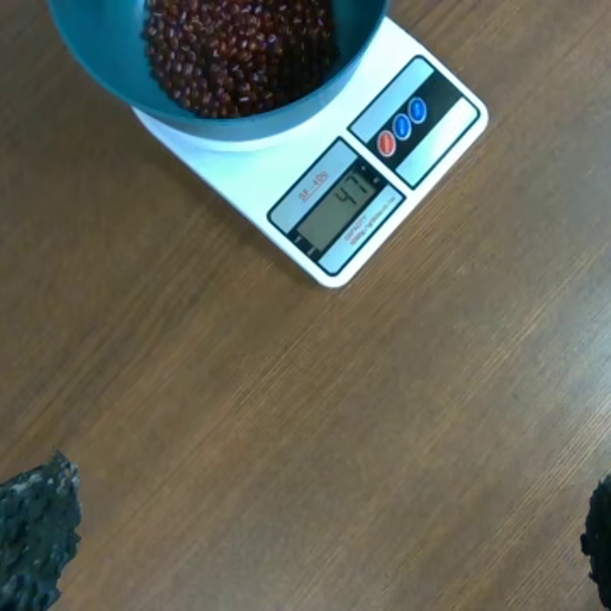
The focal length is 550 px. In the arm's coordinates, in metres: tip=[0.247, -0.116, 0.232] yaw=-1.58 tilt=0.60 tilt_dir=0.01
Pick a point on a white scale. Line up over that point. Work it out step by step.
White scale: pixel (328, 180)
Spot straight below the gripper: (345, 419)
Gap right in the picture ≈ -0.011 m
Gap up in the picture ≈ 0.143 m
Picture right, in the arm's axes = (cos(yaw), sin(yaw)) = (cos(-1.58), sin(-1.58)) = (-0.009, -1.000)
Picture up, in the arm's axes = (-sin(yaw), cos(yaw)) = (1.000, -0.009)
Move = gap right * picture right + gap up * picture up = -0.011 * (-0.009, -1.000) + 0.143 * (1.000, -0.009) = (0.143, 0.010) m
Target = tip + move = (0.247, -0.116) + (0.143, 0.010) = (0.390, -0.106) m
Distance to move = sqrt(0.143^2 + 0.010^2) = 0.143 m
Already lined up (within 0.02 m)? 0.143 >= 0.02, so no
